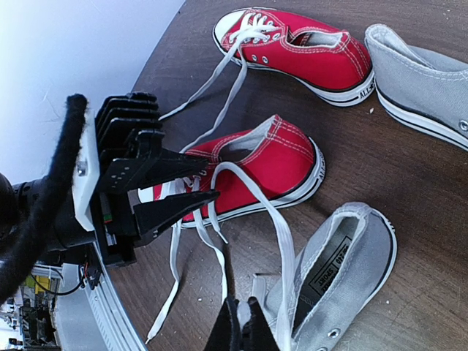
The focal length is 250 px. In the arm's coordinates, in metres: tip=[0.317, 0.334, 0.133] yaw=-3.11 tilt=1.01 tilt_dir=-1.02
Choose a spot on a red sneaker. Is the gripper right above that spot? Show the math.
Red sneaker: pixel (300, 47)
Where the gripper would land: (301, 294)
Gap right in the image ≈ 0.028 m
Gap up in the image ≈ 0.182 m
Image right, in the arm's axes = (cos(yaw), sin(yaw)) = (cos(-3.11), sin(-3.11)) = (-1.000, -0.032)
Image up, in the arm's axes = (-sin(yaw), cos(yaw)) = (0.032, -1.000)
Move = gap right × image right + gap up × image up = 0.028 × (-1.000, -0.032) + 0.182 × (0.032, -1.000) = (-0.022, -0.183) m
Target = tip + move = (0.317, 0.334) + (-0.022, -0.183) = (0.295, 0.151) m
Distance to move = √((-0.022)² + (-0.183)²) = 0.184 m
Lined up (within 0.02 m)? 0.184 ≥ 0.02, so no
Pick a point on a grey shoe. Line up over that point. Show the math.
Grey shoe: pixel (421, 83)
Where the gripper would land: (301, 294)
Gap right in the image ≈ 0.103 m
Gap up in the image ≈ 0.113 m
Image right, in the arm's axes = (cos(yaw), sin(yaw)) = (cos(-3.11), sin(-3.11)) = (-1.000, -0.032)
Image up, in the arm's axes = (-sin(yaw), cos(yaw)) = (0.032, -1.000)
Move = gap right × image right + gap up × image up = 0.103 × (-1.000, -0.032) + 0.113 × (0.032, -1.000) = (-0.099, -0.116) m
Target = tip + move = (0.317, 0.334) + (-0.099, -0.116) = (0.218, 0.218) m
Distance to move = √((-0.099)² + (-0.116)²) = 0.153 m
Lined up to begin with (within 0.02 m)? 0.153 ≥ 0.02, so no
